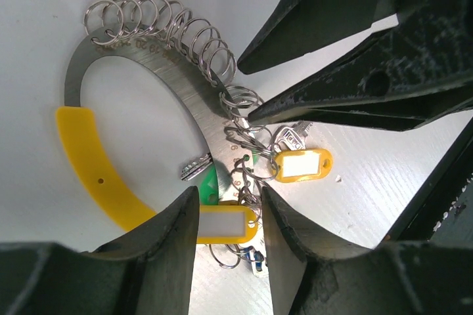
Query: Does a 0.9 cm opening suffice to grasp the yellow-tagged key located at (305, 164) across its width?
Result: No
